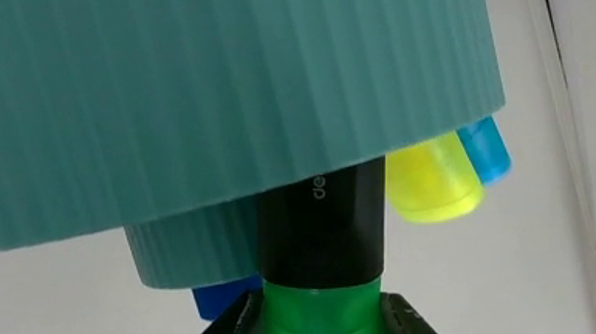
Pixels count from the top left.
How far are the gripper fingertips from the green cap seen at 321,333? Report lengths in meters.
0.020
